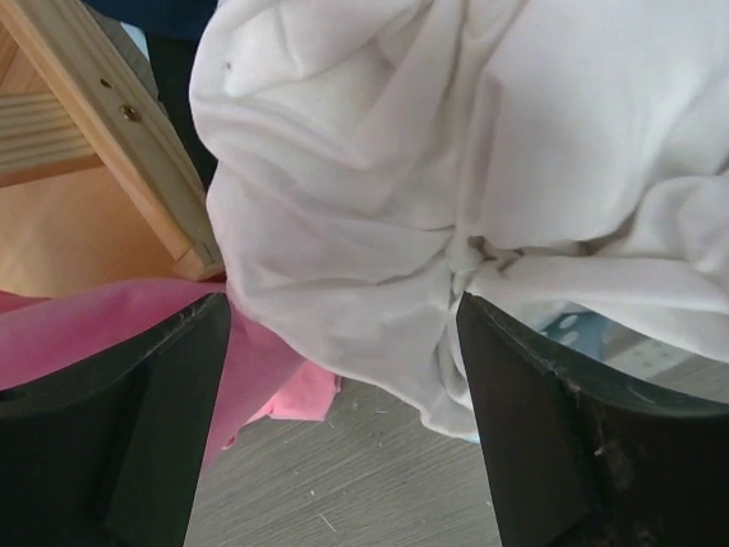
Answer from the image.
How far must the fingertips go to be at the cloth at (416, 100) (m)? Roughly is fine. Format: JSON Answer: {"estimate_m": 0.07}
